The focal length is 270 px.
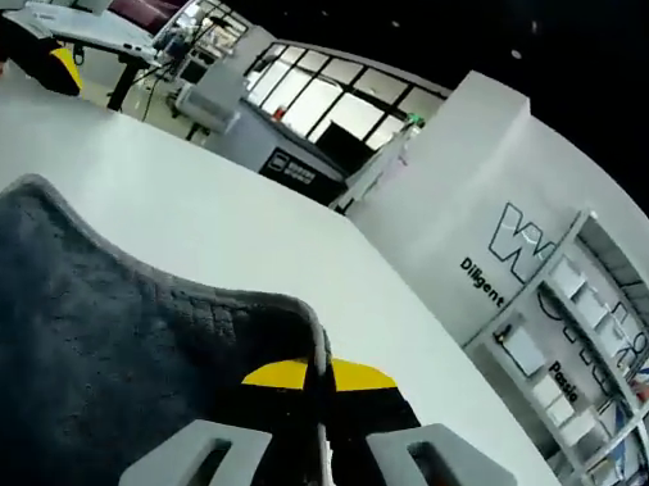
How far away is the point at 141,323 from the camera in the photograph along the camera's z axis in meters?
0.136

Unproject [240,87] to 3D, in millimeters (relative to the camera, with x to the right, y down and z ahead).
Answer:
(-796, -1489, 2190)

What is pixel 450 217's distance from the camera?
226.3 cm

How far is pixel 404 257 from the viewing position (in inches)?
96.86

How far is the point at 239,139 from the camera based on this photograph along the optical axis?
2.182 metres

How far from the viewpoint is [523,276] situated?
1.850 m

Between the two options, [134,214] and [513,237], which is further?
[513,237]

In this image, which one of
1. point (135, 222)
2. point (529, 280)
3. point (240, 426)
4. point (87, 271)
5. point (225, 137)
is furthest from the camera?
point (225, 137)

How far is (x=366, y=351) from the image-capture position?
33.3cm

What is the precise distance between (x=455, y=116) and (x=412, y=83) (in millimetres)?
1531

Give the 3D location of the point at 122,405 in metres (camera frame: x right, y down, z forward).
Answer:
(-0.101, 0.084, 0.089)

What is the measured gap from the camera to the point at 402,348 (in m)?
0.414

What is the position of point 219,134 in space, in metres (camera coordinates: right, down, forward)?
(-0.986, -1.033, 2.273)

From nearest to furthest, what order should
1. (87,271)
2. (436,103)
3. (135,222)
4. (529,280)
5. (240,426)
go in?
(240,426) → (87,271) → (135,222) → (529,280) → (436,103)

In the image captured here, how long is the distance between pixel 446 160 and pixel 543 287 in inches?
57.72

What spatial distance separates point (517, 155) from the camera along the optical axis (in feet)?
6.513

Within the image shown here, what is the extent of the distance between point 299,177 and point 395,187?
93.6 cm

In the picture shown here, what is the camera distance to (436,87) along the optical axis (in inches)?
121.62

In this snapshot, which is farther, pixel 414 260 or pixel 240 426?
pixel 414 260

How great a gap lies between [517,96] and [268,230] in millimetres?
2819

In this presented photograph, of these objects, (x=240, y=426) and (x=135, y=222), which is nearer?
(x=240, y=426)

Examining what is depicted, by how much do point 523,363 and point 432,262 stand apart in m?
1.258

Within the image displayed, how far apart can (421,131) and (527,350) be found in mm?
2219
